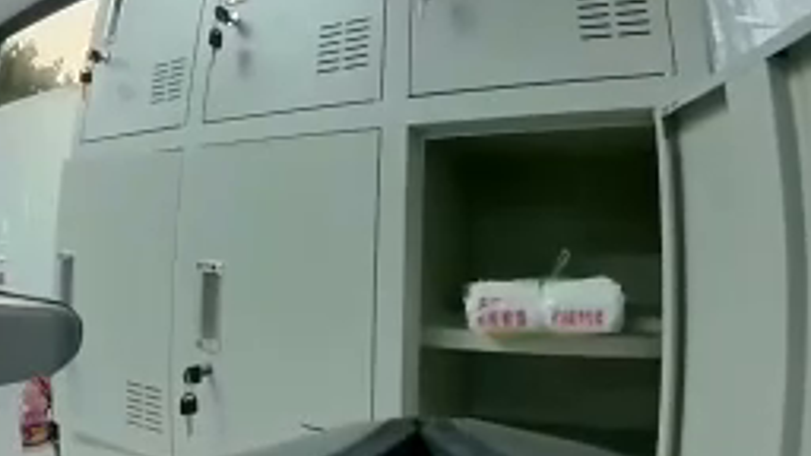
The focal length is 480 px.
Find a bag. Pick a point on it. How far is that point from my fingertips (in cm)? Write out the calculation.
Where the fingertips would meet: pixel (402, 394), depth: about 10.7 cm
Bag: pixel (559, 302), depth: about 41.4 cm
Forward = object depth - fingertip depth = 41.4 - 10.7 = 30.7 cm
Right of the fingertips: about 12.1 cm
Down from the fingertips: about 6.6 cm
Distance = sqrt(forward^2 + right^2 + down^2) = sqrt(30.7^2 + 12.1^2 + 6.6^2) = 33.7 cm
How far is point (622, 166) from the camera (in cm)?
77.0
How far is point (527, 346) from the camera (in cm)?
43.7
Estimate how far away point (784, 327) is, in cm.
23.9
